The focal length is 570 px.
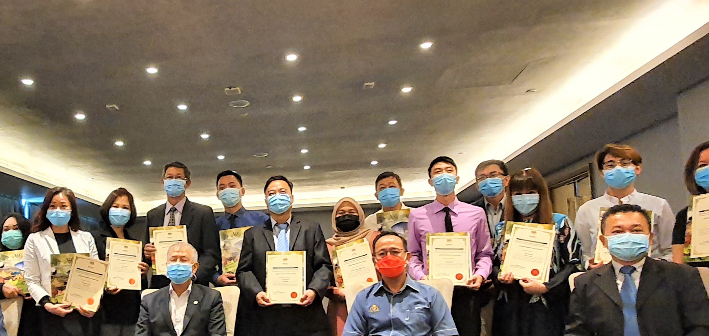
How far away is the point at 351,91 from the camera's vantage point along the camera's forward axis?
7.19 m

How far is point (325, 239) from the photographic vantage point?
4.42 metres

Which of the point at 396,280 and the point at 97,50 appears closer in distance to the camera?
the point at 396,280

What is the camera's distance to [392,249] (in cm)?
330

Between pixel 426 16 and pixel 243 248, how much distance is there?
2678 millimetres

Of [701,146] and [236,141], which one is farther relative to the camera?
[236,141]

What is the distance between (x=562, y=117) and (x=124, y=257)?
6914 mm

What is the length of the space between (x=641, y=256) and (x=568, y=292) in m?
0.76

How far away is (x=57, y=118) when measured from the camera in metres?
7.15

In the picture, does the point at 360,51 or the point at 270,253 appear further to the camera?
the point at 360,51

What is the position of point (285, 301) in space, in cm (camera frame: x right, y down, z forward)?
(-47, 87, 362)

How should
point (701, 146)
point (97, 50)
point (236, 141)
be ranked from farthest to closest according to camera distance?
point (236, 141) → point (97, 50) → point (701, 146)

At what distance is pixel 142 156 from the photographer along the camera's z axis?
369 inches

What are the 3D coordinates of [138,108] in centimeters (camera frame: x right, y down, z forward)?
(-277, -75, 700)

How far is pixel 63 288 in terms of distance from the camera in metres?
3.50

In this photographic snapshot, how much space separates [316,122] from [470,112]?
2131mm

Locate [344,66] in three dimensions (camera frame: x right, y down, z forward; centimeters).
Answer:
(-18, -105, 635)

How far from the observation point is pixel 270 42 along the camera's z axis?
18.2 ft

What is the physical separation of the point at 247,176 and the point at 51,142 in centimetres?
427

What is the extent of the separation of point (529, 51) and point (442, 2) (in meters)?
1.68

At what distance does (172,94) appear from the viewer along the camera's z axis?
21.8 feet

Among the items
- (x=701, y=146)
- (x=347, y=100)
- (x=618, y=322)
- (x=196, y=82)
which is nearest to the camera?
(x=618, y=322)

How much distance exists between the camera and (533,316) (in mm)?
3783
